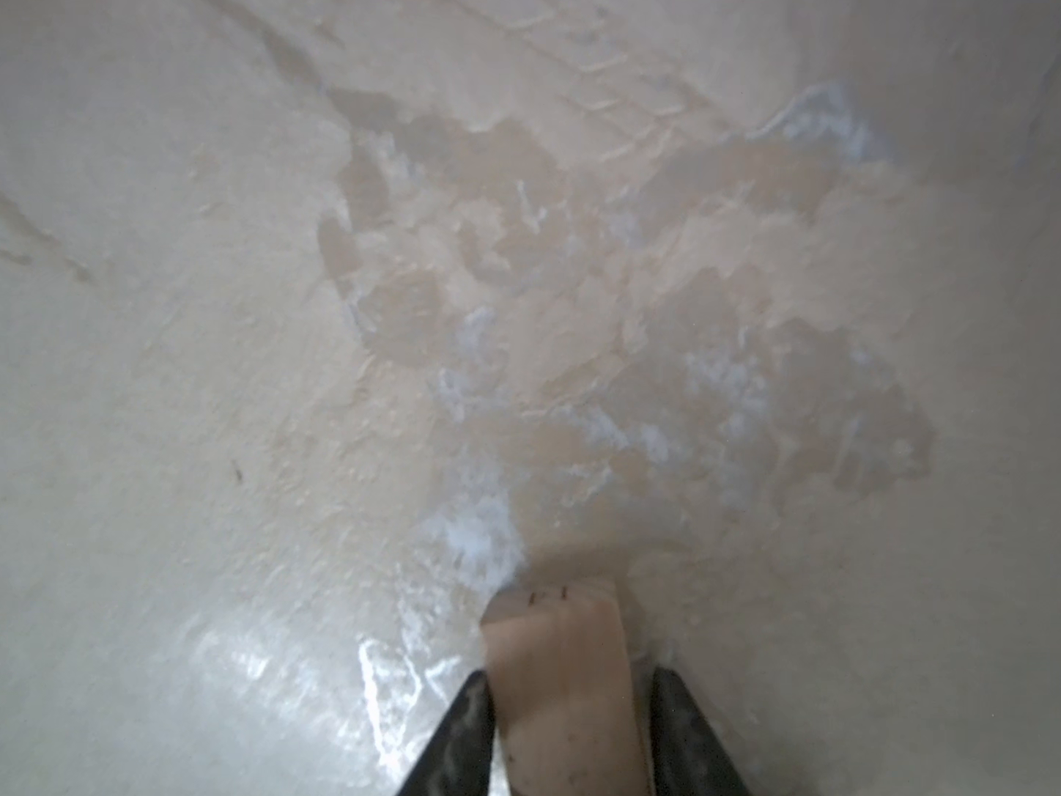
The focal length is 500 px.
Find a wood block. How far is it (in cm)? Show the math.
Position in the image: (554, 634)
Edges: (503, 744), (636, 720)
Size in pixels = sqrt((636 - 503)^2 + (744 - 720)^2) = 135 px
Actual size ≈ 2.3 cm
Depth = focal length * actual size / size in pixels = 500 * 2.3 / 135 = 8.5 cm
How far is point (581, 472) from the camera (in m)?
0.099
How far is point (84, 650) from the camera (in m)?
0.103
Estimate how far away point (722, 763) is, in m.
0.071
